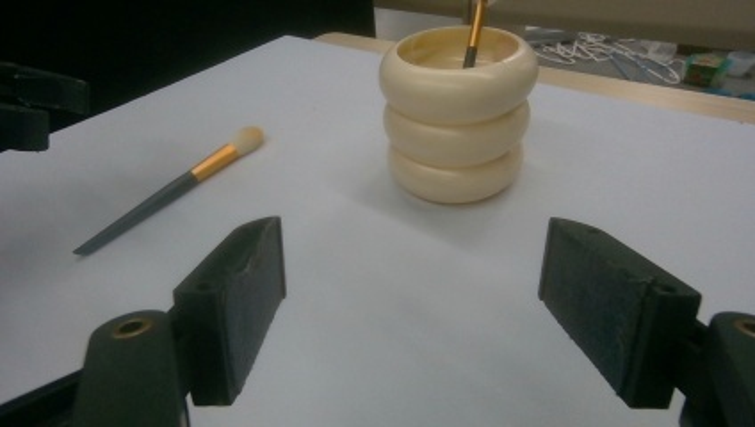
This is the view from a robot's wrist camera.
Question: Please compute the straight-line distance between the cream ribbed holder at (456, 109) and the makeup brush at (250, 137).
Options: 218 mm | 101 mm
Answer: 218 mm

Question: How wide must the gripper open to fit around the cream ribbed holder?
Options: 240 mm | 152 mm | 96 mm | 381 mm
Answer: 96 mm

